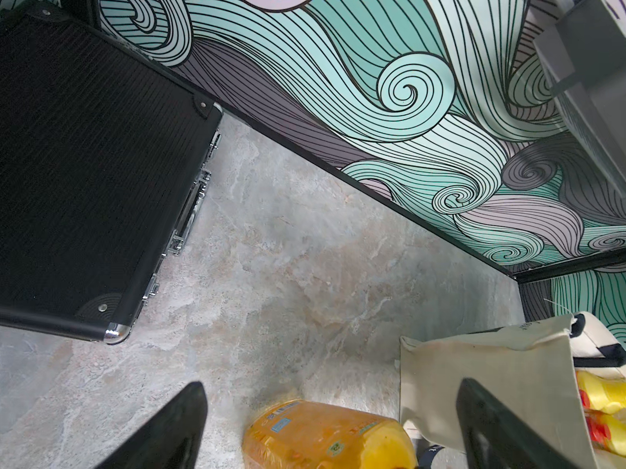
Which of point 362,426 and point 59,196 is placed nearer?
point 362,426

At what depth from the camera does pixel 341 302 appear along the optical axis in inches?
17.47

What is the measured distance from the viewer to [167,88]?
1.135 ft

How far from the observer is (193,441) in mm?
86

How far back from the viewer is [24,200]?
24.3 centimetres

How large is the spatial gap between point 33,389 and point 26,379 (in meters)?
0.01

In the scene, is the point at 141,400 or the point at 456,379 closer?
the point at 141,400

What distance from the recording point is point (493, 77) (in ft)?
1.25

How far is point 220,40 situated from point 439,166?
17.41 inches

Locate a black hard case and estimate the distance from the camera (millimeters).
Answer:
(63,163), 267 millimeters

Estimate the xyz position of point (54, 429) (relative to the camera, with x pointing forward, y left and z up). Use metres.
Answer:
(0.249, 0.231, -0.164)

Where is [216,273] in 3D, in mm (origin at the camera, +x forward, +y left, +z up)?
(360, 128, -49)

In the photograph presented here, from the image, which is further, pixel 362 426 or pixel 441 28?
pixel 441 28

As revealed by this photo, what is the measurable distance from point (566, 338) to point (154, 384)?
46.4 centimetres

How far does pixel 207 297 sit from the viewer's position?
1.133 feet

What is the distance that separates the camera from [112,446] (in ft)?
0.86

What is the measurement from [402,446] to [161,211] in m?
0.31

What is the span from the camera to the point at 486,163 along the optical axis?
1.684ft
